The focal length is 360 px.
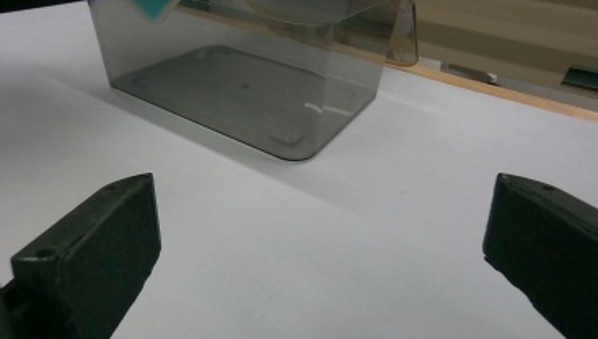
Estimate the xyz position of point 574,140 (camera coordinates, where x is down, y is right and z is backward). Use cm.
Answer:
(-2.6, 24.6, -32.0)

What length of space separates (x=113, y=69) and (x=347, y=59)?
21.3 centimetres

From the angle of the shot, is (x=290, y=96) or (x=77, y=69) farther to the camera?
(x=77, y=69)

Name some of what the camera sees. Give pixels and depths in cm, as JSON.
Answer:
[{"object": "box", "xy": [271, 59], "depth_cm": 22.0}]

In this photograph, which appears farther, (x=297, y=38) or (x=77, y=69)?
(x=77, y=69)

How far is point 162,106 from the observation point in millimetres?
302

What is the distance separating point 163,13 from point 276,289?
0.203m

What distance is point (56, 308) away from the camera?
0.056m

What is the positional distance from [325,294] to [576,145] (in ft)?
0.918

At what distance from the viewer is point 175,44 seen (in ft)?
0.841

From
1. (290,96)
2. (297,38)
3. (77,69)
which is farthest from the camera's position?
(77,69)

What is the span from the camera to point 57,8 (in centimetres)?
52.4

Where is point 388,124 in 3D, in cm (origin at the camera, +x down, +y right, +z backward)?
(-4.0, 7.9, -31.7)

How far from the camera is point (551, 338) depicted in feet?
0.548

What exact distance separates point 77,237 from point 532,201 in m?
0.090

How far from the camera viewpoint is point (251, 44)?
22.1cm

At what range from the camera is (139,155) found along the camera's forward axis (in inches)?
9.83

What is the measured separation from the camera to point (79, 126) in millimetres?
273
